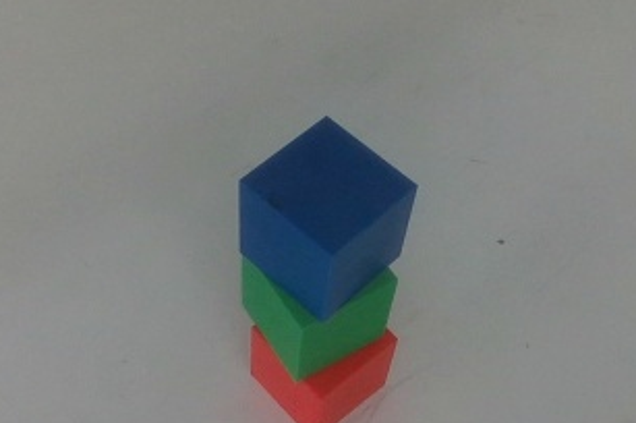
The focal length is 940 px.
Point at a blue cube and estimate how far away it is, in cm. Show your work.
Pixel: (324, 198)
Opposite edges: (265, 161), (383, 268)
Span in pixels = √((383 − 265)² + (268 − 161)²) = 159 px
Real span ≈ 6.4 cm
Depth = focal length × real span ÷ span in pixels = 940 × 6.4 ÷ 159 = 37.8 cm
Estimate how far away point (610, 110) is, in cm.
60.8
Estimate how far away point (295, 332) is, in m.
0.388
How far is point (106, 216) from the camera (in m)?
0.555
